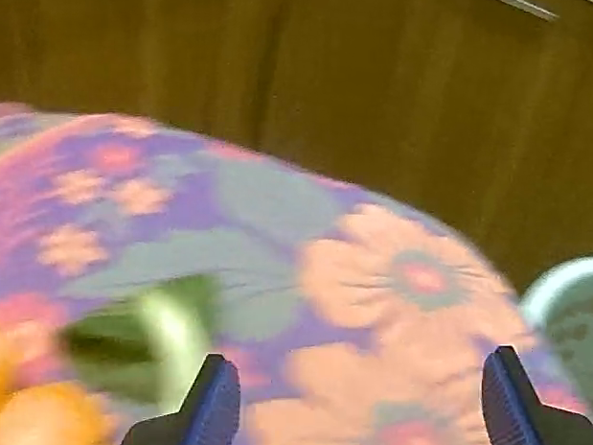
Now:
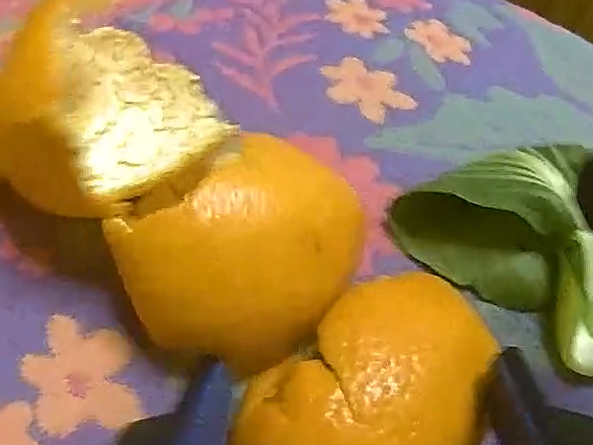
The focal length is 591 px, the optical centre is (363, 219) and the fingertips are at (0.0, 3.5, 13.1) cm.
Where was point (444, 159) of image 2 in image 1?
[108, 297]
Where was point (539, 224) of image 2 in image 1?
[140, 346]
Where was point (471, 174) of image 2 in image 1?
[106, 312]
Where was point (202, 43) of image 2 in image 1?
out of view
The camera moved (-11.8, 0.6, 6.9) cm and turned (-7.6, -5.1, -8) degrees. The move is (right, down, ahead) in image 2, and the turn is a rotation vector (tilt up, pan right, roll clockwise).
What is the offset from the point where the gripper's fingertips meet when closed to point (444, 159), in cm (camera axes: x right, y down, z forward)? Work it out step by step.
Same point in image 1: (108, 297)
Lens distortion: too large to triangulate
Depth ≈ 18.7 cm
Right of the camera = (x - centre x) · depth / focal length = (444 - 363) · 18.7 / 591 = 2.6 cm
Down from the camera = (y - centre y) · depth / focal length = (159 - 219) · 18.7 / 591 = -1.9 cm
Offset = (right, down, depth) - fingertips = (2.6, -1.9, 18.7) - (0.0, 3.5, 13.1) = (2.6, -5.4, 5.6) cm
Is that point where the fingertips would close? no
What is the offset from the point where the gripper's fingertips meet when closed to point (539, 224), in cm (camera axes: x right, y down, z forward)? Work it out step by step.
Same point in image 1: (140, 346)
Lens distortion: too large to triangulate
Depth ≈ 15.2 cm
Right of the camera ≈ 4.7 cm
Down from the camera ≈ 0.1 cm
Offset = (right, down, depth) - fingertips = (4.7, 0.1, 15.2) - (0.0, 3.5, 13.1) = (4.7, -3.4, 2.1) cm
Is that point where the fingertips would close? no
